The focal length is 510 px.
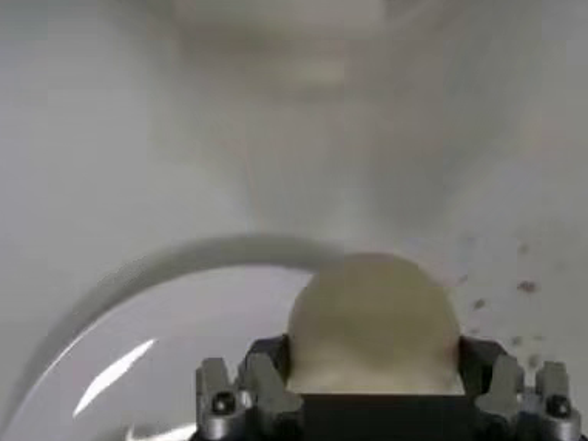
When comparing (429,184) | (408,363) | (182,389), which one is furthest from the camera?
(429,184)

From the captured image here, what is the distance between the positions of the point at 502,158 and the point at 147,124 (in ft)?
0.94

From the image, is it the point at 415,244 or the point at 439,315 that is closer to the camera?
the point at 439,315

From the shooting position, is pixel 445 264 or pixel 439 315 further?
pixel 445 264

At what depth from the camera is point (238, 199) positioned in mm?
400

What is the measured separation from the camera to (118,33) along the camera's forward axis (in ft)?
1.38

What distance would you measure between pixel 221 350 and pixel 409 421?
24.3 cm

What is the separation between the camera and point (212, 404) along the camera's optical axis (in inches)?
5.93

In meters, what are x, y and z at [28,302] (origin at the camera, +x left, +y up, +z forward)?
(0.186, -0.059, 0.381)

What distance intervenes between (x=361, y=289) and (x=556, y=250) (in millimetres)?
264

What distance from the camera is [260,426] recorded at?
0.15 metres

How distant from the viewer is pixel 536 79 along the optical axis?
0.43 m

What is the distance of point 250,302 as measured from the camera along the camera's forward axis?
1.238ft

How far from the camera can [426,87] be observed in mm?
422

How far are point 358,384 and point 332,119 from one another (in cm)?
26.2

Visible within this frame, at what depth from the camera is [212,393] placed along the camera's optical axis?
156mm

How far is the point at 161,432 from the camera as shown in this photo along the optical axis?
1.193 ft

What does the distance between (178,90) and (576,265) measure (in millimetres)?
352

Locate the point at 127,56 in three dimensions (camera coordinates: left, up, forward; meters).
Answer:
(0.129, 0.128, 0.418)

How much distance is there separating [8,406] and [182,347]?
0.12 m

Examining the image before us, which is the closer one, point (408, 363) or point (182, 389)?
point (408, 363)

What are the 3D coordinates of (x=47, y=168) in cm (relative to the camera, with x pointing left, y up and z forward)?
(18.1, 3.8, 40.0)

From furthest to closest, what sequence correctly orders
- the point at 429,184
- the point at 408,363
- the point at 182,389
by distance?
the point at 429,184
the point at 182,389
the point at 408,363
